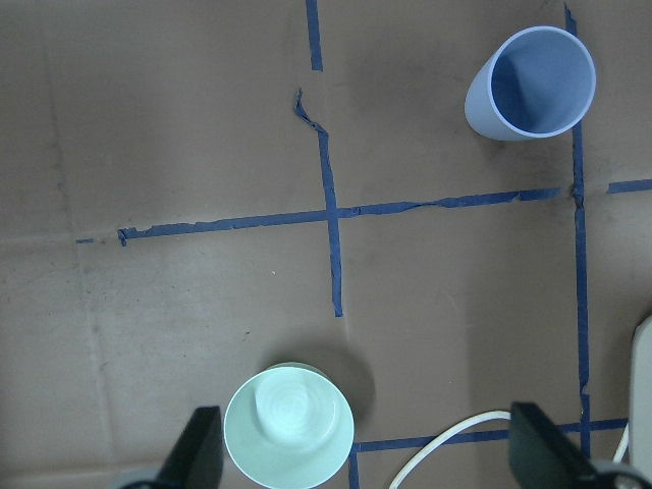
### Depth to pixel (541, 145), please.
around 449 millimeters

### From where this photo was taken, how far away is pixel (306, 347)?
around 471 millimeters

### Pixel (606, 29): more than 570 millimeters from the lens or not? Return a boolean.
false

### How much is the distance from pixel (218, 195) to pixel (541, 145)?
around 311 millimeters

